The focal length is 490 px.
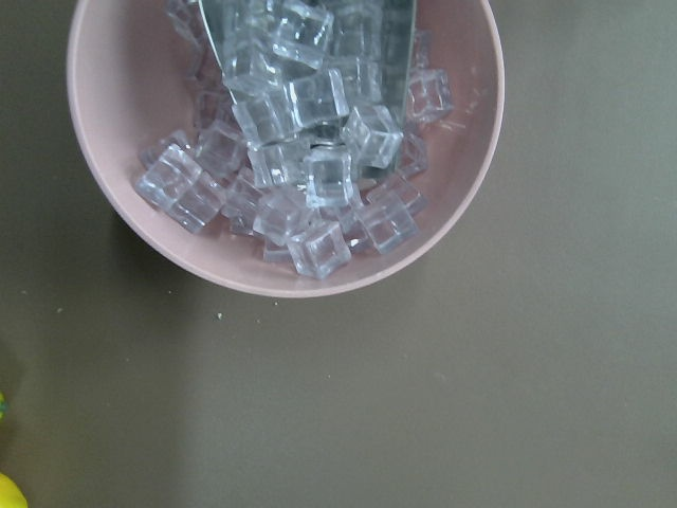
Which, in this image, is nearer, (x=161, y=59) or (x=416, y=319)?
(x=161, y=59)

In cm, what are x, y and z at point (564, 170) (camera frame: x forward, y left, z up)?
(34.7, -15.9, 5.8)

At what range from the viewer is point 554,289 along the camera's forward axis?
1.153 ft

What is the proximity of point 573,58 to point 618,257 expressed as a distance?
146 mm

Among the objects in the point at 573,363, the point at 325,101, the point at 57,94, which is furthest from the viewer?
the point at 573,363

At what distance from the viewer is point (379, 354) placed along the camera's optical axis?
0.338m

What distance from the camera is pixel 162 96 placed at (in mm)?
280

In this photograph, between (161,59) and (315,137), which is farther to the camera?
(161,59)

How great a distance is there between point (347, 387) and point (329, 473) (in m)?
0.061

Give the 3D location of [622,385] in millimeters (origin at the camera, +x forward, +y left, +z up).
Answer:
(363, -210, -99)

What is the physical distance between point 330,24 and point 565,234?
224 millimetres

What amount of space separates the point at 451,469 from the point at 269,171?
0.251 m

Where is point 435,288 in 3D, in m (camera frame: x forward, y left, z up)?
(0.340, -0.066, -0.025)

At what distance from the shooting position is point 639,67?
0.350 metres

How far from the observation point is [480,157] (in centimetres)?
24.5

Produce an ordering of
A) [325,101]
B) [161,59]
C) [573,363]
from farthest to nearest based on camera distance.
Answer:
[573,363] > [161,59] > [325,101]

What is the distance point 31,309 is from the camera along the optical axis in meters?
0.307

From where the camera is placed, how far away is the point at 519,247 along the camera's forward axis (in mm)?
346

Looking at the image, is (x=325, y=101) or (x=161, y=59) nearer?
(x=325, y=101)

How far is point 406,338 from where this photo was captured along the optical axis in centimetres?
34.0

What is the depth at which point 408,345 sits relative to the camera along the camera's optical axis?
340 millimetres

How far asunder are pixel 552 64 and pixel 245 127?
23.1 centimetres

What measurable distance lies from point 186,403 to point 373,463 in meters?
0.135
